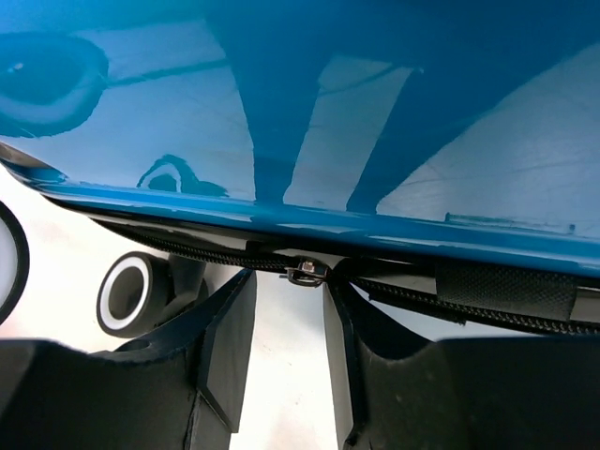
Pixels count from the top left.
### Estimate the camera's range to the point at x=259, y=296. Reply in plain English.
That's 25.5 cm.

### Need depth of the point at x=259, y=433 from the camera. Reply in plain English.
That's 22.7 cm.

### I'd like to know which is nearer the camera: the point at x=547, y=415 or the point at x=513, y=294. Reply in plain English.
the point at x=547, y=415

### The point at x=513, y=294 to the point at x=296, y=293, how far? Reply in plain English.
That's roughly 15.3 cm.

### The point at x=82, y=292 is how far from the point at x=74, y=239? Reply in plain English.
Looks like 5.3 cm.

